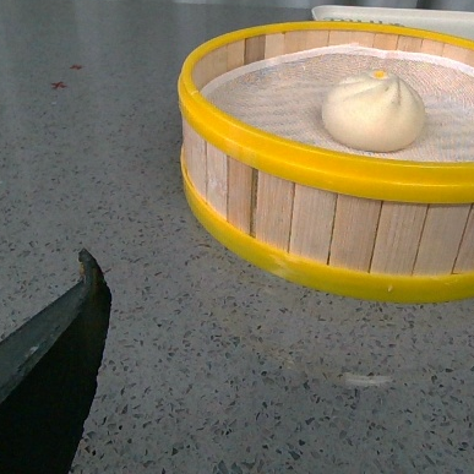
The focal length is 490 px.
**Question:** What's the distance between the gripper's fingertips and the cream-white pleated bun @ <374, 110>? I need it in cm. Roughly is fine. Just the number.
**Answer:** 17

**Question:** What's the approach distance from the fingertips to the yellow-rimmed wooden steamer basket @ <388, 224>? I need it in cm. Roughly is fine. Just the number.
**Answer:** 8

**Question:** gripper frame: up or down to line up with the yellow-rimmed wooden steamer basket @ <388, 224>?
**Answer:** down

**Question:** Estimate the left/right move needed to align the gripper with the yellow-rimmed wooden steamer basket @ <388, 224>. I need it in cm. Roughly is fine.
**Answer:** right 4

